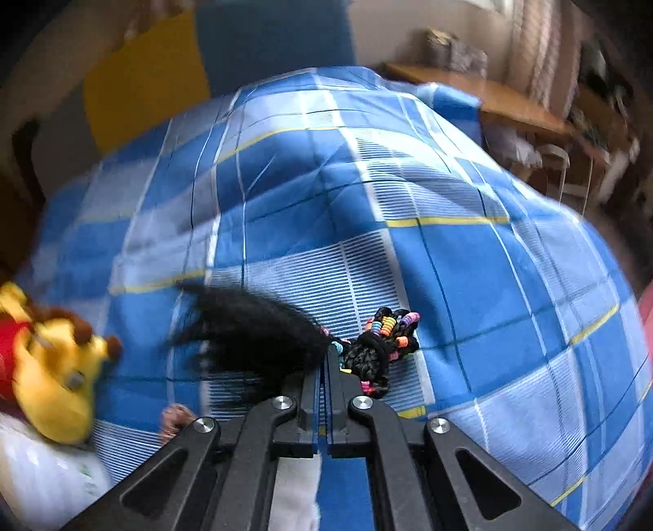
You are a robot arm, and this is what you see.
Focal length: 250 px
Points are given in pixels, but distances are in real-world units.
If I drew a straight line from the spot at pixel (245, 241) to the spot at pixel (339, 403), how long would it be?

About 202 mm apart.

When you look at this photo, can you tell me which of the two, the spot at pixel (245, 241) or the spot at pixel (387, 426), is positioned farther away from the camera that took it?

The more distant is the spot at pixel (245, 241).

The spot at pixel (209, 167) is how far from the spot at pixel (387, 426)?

Roughly 346 mm in a straight line.

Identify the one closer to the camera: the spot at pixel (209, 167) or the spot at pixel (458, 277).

The spot at pixel (458, 277).

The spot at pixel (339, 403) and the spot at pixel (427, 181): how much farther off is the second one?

I'd say 145 mm.

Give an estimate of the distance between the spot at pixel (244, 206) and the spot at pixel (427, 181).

That's roughly 199 mm.

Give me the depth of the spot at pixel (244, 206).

It's 260 mm away.

